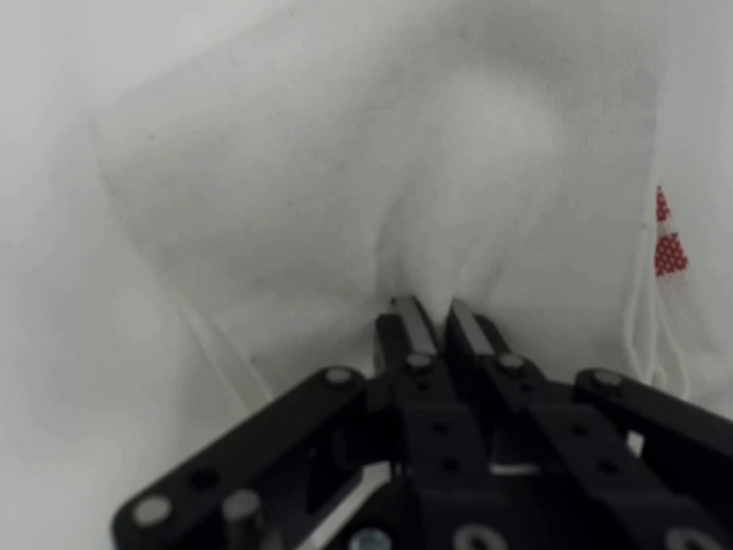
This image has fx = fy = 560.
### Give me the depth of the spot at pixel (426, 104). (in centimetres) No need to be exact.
about 16 cm

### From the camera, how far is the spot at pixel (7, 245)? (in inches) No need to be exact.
about 7 in

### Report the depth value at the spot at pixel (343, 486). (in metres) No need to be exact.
about 0.12 m

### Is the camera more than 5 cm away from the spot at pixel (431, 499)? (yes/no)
yes

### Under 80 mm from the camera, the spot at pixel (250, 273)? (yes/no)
no

